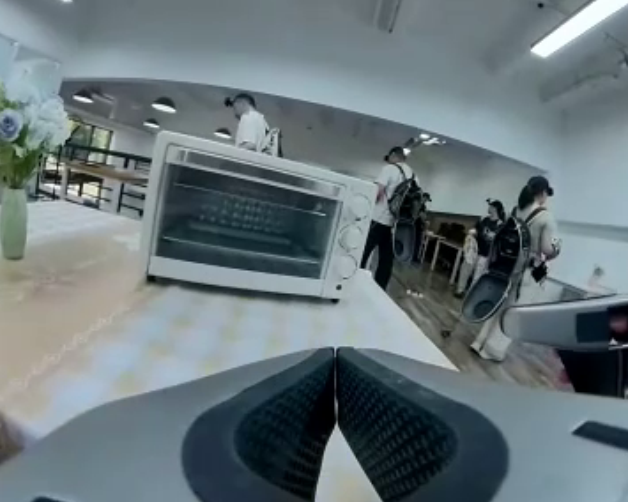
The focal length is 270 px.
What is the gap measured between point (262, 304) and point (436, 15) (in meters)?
4.12

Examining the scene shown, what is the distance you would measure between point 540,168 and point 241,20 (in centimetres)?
511.6

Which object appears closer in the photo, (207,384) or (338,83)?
(207,384)

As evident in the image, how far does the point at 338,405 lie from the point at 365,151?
188.41 inches

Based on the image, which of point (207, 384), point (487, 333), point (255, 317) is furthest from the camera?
point (487, 333)

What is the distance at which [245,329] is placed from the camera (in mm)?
427

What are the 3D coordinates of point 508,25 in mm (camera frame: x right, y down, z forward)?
(2454, -2821, 2169)

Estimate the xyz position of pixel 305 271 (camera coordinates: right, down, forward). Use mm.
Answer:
(-19, 43, 560)

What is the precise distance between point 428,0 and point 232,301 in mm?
3981

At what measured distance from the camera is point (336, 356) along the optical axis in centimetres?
10.6

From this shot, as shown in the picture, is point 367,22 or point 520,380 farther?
point 367,22

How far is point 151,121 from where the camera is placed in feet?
13.59

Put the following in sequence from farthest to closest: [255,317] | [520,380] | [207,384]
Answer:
[520,380]
[255,317]
[207,384]

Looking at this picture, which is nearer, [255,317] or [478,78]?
[255,317]

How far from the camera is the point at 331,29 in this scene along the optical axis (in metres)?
2.95

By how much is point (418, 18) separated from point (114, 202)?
5056mm

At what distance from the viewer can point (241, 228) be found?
1.651 feet

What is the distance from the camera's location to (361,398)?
0.301ft

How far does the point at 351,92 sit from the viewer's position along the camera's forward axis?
321.5cm

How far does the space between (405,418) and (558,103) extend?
5251 mm

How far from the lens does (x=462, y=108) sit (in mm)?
3179

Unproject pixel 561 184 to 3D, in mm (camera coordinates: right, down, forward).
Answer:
(3867, -946, 3119)

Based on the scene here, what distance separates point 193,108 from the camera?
4150 millimetres
